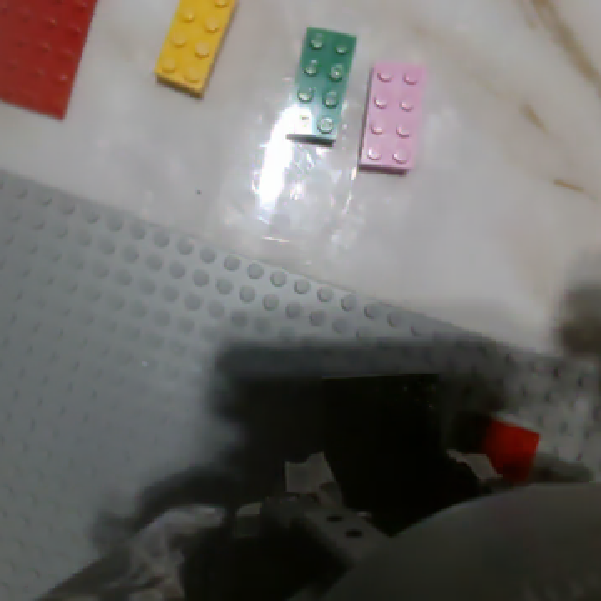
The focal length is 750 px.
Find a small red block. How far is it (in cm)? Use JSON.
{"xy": [511, 443], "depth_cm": 23.7}
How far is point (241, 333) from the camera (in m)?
0.247
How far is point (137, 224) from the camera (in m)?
0.245
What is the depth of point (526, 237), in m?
0.243
